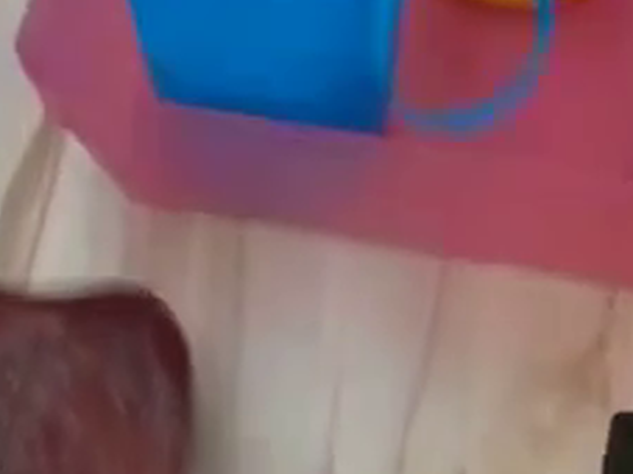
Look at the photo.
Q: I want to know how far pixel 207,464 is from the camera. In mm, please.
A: 242 millimeters.
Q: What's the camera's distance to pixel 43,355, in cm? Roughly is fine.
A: 18 centimeters.
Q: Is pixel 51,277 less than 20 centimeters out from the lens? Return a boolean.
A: False
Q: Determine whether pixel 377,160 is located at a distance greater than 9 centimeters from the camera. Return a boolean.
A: True
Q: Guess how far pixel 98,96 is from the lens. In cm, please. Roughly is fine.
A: 22 centimeters.
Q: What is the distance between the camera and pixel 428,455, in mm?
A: 243 millimeters.
